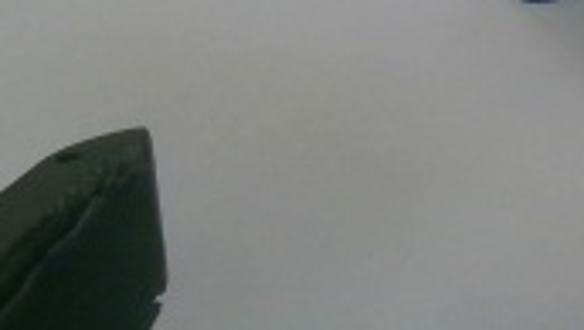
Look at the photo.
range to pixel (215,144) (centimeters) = 22
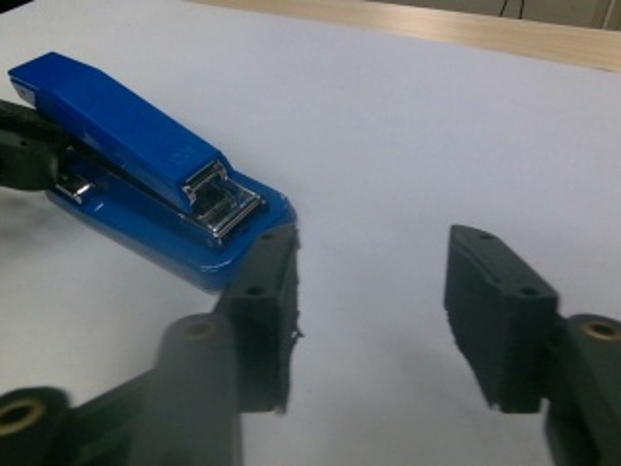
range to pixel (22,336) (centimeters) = 16
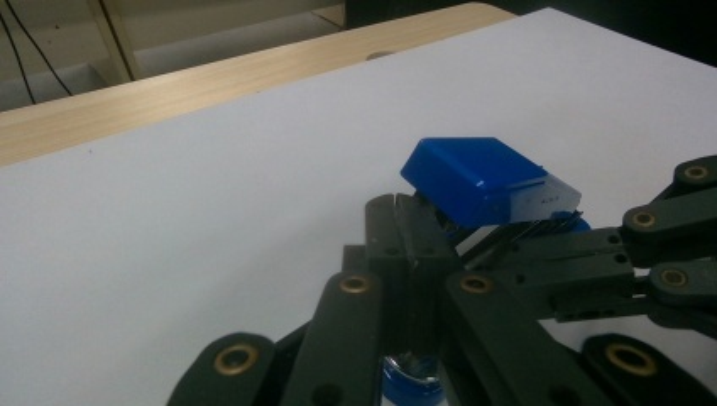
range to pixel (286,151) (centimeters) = 22
